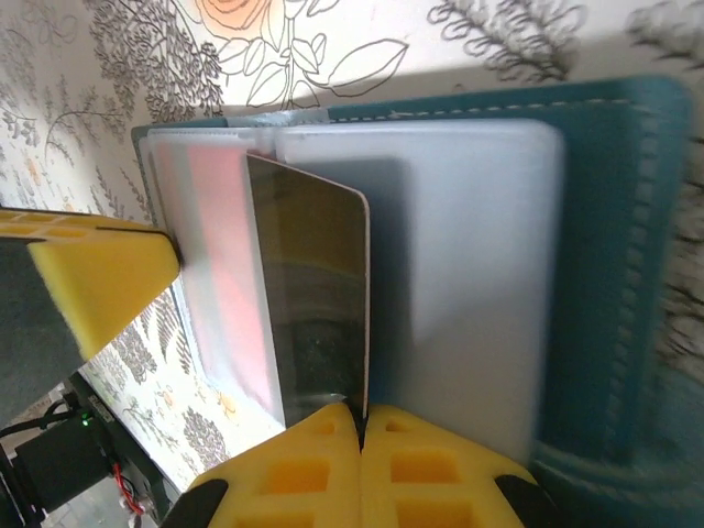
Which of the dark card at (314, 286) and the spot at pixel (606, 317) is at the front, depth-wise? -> The spot at pixel (606, 317).
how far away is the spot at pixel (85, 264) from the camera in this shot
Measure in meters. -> ~0.116 m.
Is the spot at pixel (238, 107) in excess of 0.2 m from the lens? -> No.
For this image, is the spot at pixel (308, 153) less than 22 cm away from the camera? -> Yes.
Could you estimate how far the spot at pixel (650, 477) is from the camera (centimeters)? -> ~6.9 cm.
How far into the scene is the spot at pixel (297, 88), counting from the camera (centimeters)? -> ~9.7 cm.
